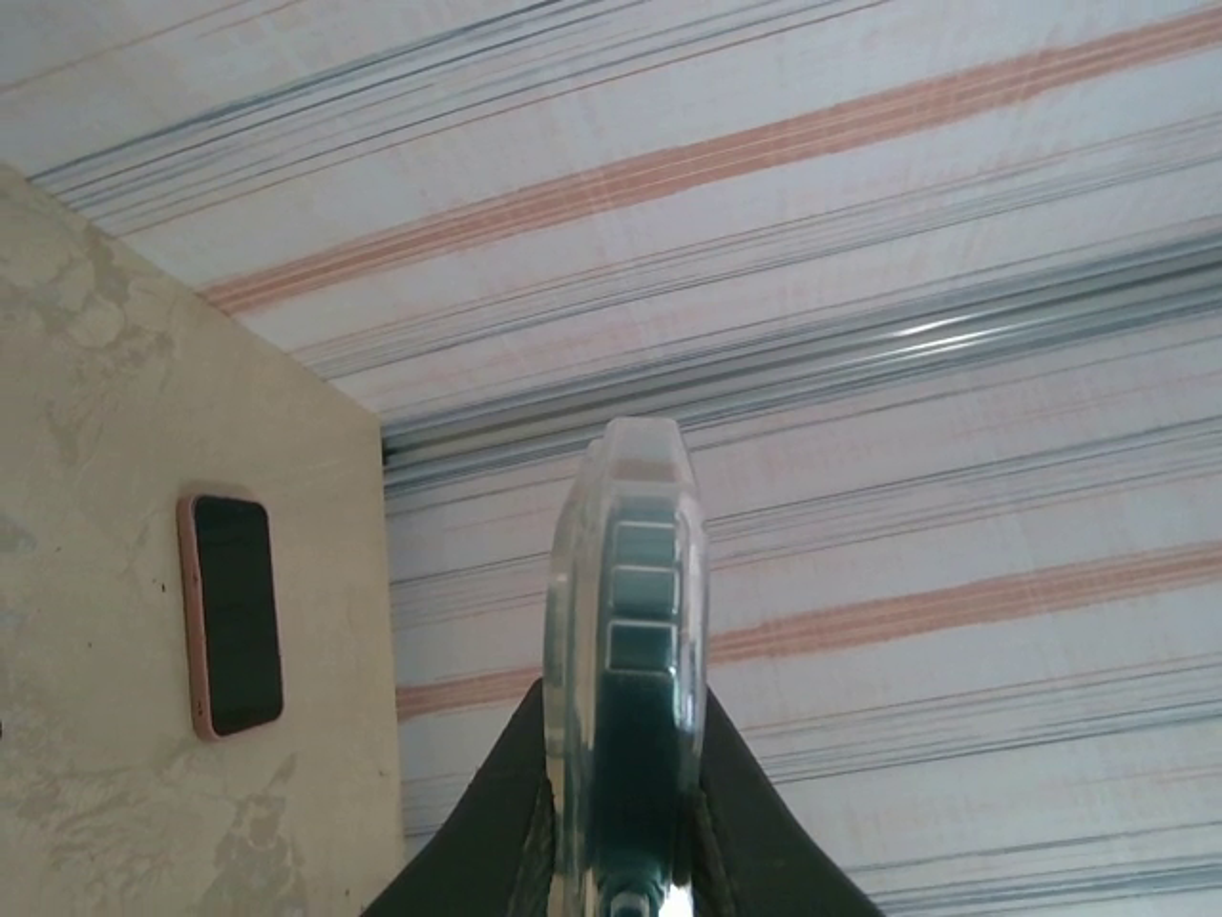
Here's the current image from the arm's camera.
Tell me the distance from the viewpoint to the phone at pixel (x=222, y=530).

Its depth is about 47.3 cm.

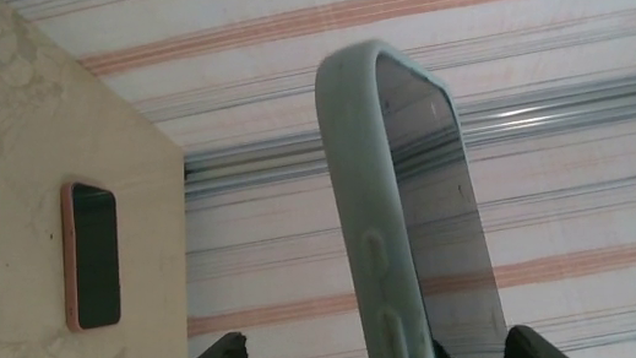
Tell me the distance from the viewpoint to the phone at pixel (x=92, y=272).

Its depth is about 48.1 cm.

